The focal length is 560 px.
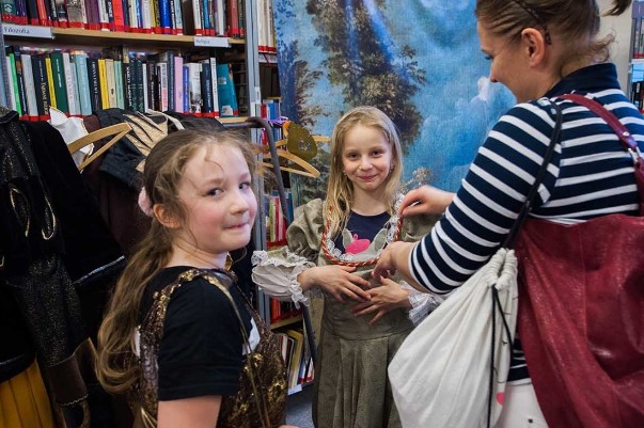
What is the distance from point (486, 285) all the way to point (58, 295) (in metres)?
1.15

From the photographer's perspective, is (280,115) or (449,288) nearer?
(449,288)

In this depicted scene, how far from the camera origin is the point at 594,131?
85 centimetres

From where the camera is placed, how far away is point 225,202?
1.07 m

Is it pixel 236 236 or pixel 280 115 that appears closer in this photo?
pixel 236 236

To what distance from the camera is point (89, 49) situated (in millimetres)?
2842

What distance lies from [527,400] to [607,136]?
445 mm

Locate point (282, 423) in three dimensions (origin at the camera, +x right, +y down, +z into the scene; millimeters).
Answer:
(-78, 419, 1114)

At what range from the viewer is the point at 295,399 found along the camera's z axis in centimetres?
307

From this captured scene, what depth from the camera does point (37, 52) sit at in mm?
2367

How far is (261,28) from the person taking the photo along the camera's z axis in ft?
9.40

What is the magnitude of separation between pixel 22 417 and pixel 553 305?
57.5 inches

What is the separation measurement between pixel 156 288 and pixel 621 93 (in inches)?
34.3

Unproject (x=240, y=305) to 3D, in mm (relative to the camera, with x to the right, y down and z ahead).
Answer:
(-147, 168, 1031)

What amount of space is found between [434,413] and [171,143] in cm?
72

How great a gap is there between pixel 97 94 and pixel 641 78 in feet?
14.6

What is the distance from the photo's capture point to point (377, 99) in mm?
3055

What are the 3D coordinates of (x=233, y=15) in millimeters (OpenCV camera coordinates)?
(-410, -926, 2694)

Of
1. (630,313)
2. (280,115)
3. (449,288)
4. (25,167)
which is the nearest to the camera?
(630,313)

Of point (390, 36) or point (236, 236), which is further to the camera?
point (390, 36)

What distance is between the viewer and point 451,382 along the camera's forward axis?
36.1 inches

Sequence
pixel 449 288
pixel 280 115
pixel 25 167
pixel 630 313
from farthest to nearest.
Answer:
pixel 280 115, pixel 25 167, pixel 449 288, pixel 630 313

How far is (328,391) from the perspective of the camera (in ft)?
5.68
